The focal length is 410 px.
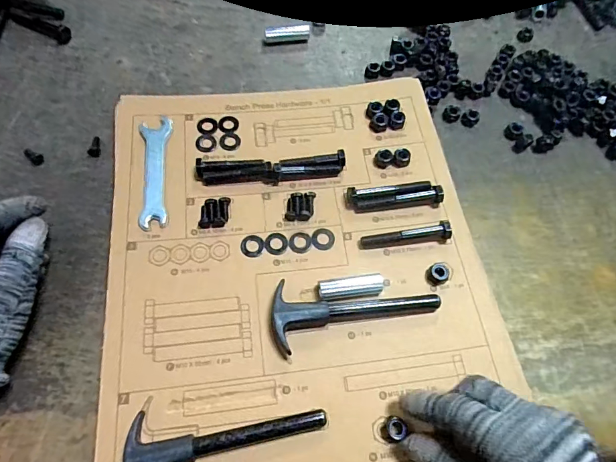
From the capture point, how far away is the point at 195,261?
33.9 centimetres

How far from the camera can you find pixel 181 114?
40.2cm

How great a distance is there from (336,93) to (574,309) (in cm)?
29.4

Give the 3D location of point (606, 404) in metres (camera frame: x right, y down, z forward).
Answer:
(0.228, 0.132, 0.316)

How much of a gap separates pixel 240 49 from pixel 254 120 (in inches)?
4.65

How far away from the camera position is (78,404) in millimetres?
298

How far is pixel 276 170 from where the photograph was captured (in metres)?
0.368

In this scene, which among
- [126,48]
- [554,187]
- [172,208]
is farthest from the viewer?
[126,48]

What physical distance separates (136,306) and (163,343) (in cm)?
3.6

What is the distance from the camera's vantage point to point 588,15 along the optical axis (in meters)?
0.515

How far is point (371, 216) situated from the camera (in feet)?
1.204

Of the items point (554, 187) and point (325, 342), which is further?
point (554, 187)

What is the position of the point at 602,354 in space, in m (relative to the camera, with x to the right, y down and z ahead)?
(0.237, 0.100, 0.334)

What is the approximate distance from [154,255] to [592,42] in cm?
55.9

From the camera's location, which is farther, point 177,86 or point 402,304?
point 177,86

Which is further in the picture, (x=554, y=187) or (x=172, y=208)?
(x=554, y=187)

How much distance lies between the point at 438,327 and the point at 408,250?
68mm

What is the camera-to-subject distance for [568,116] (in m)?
0.430

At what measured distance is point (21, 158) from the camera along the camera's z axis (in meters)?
0.387

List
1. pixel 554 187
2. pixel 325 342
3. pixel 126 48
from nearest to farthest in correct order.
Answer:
pixel 325 342
pixel 554 187
pixel 126 48

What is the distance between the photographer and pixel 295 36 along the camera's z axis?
47.6 centimetres

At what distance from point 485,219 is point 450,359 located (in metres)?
0.142

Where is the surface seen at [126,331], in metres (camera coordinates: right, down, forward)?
(-0.134, 0.075, 0.308)
